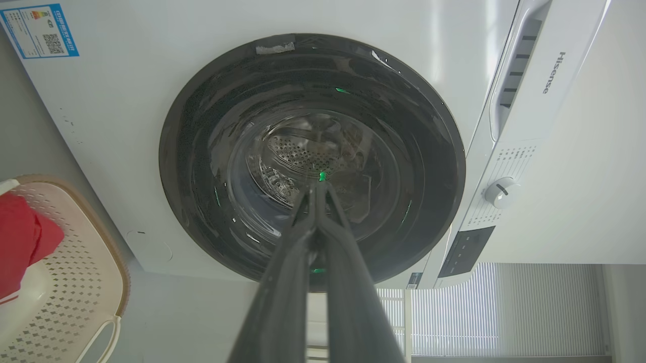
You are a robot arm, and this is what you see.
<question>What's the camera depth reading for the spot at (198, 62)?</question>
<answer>~34.8 cm.</answer>
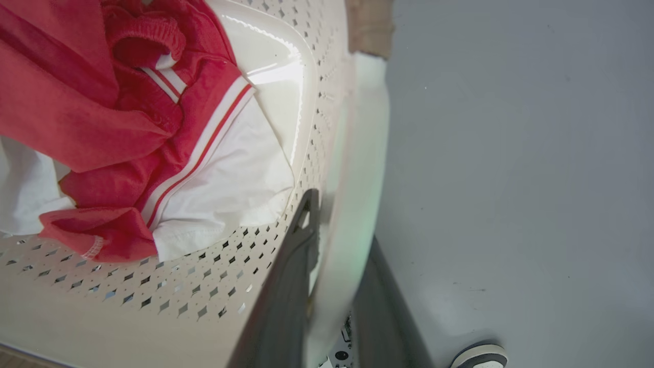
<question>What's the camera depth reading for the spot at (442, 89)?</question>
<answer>~44.7 cm.</answer>
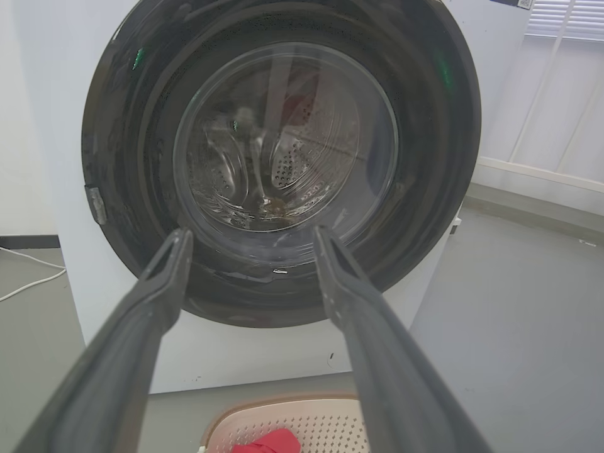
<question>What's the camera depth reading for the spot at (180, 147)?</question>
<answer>~37.2 cm.</answer>
